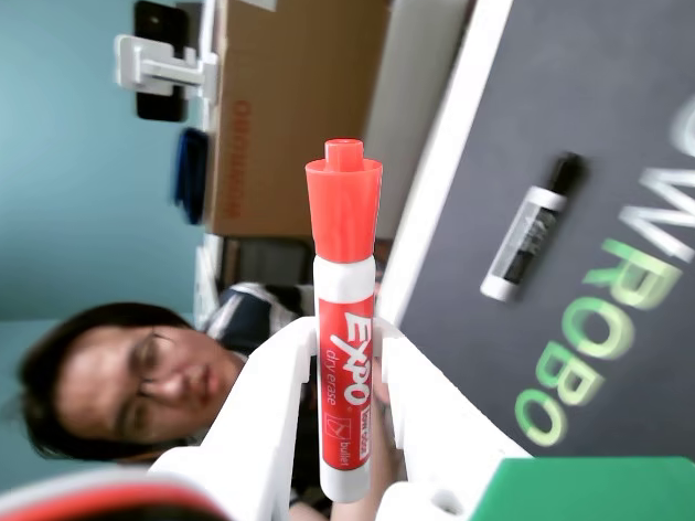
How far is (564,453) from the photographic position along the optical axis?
0.221 metres

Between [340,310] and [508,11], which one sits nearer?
[340,310]

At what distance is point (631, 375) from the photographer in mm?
191

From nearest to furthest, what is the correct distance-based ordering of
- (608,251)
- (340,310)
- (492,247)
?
(340,310), (608,251), (492,247)

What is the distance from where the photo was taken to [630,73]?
0.181 metres

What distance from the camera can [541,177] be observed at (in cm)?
23.4

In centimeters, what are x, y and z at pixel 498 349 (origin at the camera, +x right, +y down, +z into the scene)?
(14.9, 8.8, 27.5)

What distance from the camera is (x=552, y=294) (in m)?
0.233

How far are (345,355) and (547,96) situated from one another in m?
0.268

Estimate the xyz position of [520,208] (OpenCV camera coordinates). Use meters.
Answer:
(0.154, -0.047, 0.248)

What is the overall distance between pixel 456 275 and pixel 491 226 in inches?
2.69

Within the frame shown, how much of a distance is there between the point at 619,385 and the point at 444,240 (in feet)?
0.624

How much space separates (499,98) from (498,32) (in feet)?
0.212

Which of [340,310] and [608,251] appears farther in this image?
[608,251]

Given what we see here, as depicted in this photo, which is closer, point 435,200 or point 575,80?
point 575,80

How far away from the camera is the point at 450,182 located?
1.046 feet

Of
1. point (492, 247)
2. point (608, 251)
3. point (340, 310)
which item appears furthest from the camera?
point (492, 247)

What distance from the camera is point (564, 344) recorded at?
0.223 metres

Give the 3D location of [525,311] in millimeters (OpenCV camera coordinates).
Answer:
(161, 47, 252)

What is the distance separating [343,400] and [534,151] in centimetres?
25.4

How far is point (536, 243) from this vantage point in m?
0.241

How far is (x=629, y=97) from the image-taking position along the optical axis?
0.183 m

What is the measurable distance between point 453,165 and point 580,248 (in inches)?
6.02
